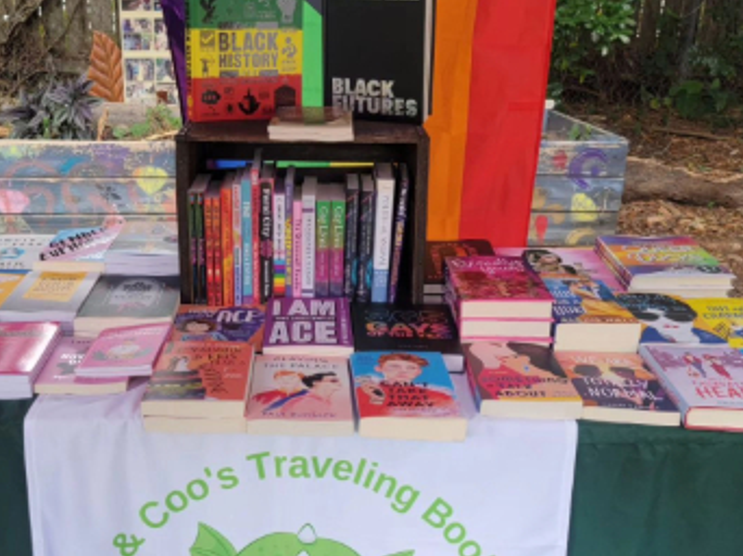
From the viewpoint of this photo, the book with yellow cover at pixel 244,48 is 2.29 m away.
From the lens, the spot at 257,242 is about 2.22 m away.
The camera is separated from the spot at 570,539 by 1.98 m.
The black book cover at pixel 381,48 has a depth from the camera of 2.38 m.
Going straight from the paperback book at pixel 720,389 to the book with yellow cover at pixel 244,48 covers 0.97 m.
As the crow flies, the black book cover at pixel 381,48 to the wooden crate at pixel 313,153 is 0.24 m.
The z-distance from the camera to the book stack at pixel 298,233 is 2.21 m.
